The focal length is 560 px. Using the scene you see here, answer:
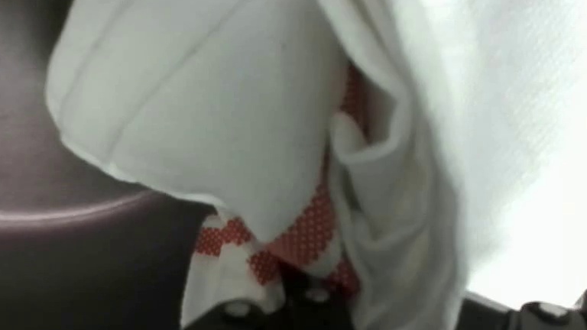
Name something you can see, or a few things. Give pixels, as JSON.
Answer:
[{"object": "red patterned band", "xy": [307, 232]}]

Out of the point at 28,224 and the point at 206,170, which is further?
the point at 28,224

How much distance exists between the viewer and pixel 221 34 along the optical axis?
12.9cm

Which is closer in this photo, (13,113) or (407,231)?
(407,231)

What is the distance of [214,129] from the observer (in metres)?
0.13

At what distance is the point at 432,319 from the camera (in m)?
0.13

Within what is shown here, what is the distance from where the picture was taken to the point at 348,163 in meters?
0.13

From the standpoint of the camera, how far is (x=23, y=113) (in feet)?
0.66

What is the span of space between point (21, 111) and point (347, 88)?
131 mm

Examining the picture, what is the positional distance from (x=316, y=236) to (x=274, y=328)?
25 millimetres

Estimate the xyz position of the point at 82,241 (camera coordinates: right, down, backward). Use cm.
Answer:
(-9.1, 3.3, -23.3)

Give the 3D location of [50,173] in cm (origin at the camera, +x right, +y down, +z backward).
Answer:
(-9.8, 0.3, -21.8)

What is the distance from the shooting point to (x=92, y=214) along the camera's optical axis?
23.6cm

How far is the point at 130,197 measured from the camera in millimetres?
242

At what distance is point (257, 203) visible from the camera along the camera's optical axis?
0.444 feet

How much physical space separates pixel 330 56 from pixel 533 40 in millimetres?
47

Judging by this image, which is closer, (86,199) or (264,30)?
(264,30)

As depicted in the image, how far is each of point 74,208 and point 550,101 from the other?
0.595 feet
